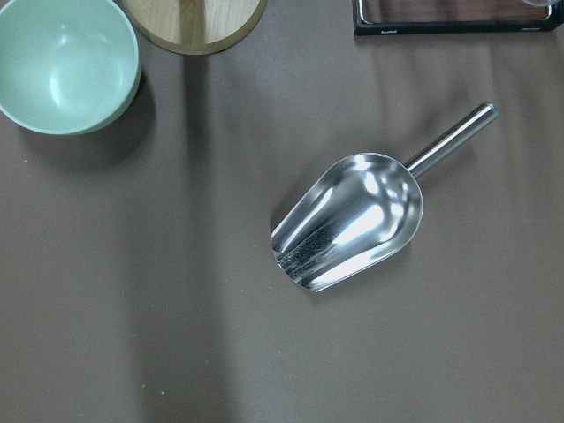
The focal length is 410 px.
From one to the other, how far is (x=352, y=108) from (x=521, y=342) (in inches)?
11.46

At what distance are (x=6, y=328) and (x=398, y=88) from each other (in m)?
0.456

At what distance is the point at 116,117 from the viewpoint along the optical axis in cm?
37.5

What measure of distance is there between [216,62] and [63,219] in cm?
21.9

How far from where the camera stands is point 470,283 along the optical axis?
411 mm

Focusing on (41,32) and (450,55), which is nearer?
(41,32)

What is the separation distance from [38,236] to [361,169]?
12.63 inches

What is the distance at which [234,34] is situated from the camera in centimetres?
41.0

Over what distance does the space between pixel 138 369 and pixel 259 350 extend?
11.9 cm

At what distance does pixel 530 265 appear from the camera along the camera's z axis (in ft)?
1.357

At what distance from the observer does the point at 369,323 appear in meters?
0.406

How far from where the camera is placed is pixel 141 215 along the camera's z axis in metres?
0.406

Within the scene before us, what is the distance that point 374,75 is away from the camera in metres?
0.420

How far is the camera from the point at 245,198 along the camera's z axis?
0.410 meters

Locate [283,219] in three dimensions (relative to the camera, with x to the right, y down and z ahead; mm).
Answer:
(1, 8, 409)

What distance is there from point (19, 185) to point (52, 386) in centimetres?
20.0

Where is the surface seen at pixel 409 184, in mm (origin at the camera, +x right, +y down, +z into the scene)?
(115, -25, 367)

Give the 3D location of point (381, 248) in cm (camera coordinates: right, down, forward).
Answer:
(9.5, 3.5, 38.9)

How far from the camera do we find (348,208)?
39.2 cm
